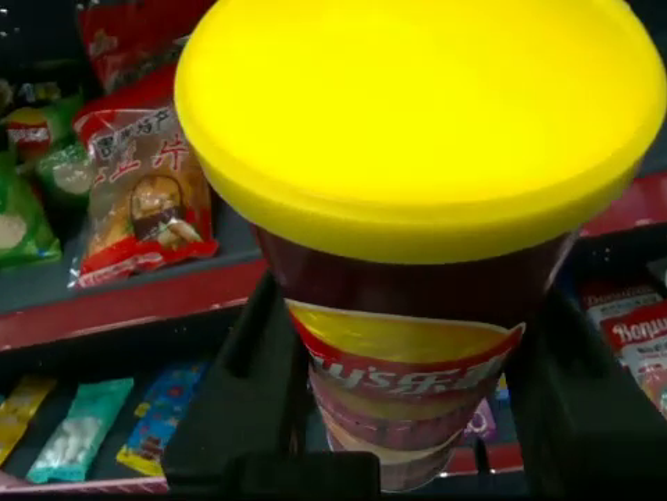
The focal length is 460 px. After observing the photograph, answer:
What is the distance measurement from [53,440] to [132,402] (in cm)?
14.7

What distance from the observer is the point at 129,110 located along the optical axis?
1.801ft

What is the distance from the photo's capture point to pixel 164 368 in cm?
97.6

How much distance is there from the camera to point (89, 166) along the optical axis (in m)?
0.627

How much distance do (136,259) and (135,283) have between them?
0.026m

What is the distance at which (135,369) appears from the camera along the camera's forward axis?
1004 mm

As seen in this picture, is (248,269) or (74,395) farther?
(74,395)

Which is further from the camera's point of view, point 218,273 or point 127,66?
point 127,66

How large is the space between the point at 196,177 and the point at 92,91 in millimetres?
279

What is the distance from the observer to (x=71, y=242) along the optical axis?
2.057ft

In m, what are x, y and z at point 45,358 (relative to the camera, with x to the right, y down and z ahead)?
(-0.654, 0.247, 1.068)

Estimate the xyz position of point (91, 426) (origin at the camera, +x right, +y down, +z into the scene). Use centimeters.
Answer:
(-46.0, 33.7, 88.6)

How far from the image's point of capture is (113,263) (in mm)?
492

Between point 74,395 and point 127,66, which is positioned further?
point 74,395

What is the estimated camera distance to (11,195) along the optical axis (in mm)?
612

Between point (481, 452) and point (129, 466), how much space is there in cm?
61.0

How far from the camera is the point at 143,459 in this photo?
81.1cm
